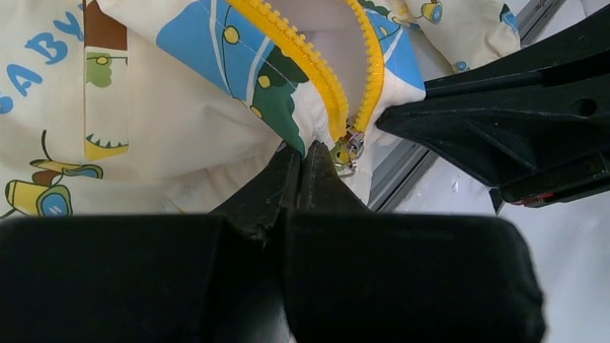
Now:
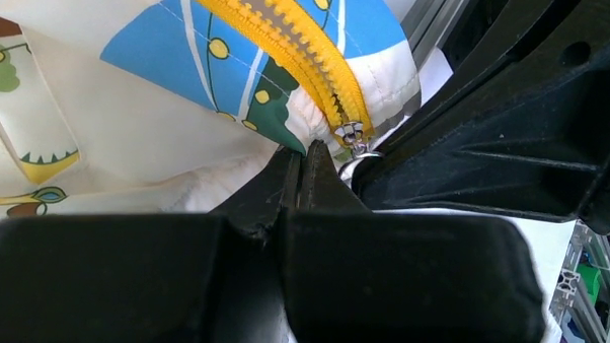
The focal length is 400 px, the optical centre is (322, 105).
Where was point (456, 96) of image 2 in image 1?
moved
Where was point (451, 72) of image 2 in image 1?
hidden
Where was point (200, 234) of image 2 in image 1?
on the gripper
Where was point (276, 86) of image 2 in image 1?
moved
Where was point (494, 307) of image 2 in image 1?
on the gripper
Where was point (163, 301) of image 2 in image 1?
on the gripper
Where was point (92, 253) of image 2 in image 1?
on the gripper
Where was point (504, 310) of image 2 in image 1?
on the gripper
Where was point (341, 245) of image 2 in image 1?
on the gripper
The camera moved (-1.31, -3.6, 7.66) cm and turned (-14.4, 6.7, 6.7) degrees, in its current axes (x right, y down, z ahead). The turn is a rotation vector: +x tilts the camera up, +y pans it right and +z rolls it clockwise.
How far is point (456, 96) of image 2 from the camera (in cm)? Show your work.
In image 1: it moved, so can't triangulate
Depth ≈ 13.1 cm
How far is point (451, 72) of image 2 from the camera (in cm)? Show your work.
In image 1: hidden, so can't triangulate
Depth ≈ 38.7 cm
